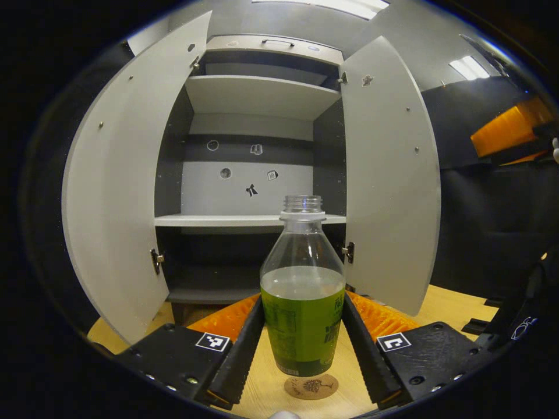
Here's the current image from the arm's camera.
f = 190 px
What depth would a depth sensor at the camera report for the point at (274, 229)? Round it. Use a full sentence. The point at (274, 229) is at a depth of 63cm.
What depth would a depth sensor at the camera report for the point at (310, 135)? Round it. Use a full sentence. The point at (310, 135) is at a depth of 66cm.
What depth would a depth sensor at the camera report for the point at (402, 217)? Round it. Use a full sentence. The point at (402, 217) is at a depth of 27cm.
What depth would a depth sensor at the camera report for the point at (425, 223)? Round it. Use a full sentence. The point at (425, 223) is at a depth of 22cm.
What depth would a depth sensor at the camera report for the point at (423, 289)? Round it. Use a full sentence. The point at (423, 289) is at a depth of 20cm.
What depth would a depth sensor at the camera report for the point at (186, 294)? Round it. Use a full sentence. The point at (186, 294) is at a depth of 35cm.
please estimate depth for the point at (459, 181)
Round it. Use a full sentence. The point at (459, 181) sits 71cm from the camera.
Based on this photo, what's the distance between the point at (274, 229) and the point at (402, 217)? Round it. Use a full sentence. Between the point at (274, 229) and the point at (402, 217), the distance is 43cm.
